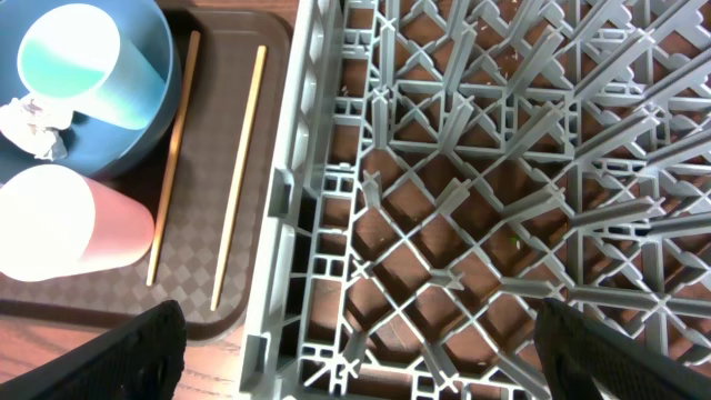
The small pale-blue bowl @ (107, 148) is located 33.8 centimeters from the end effector's fingertips.
The approach depth from the fingertips to the light-blue cup @ (84, 70) is about 23.4 centimeters.
The alignment correction needed for the light-blue cup @ (84, 70) in the end effector's frame is 22.0 centimeters to the left and 4.5 centimeters up.
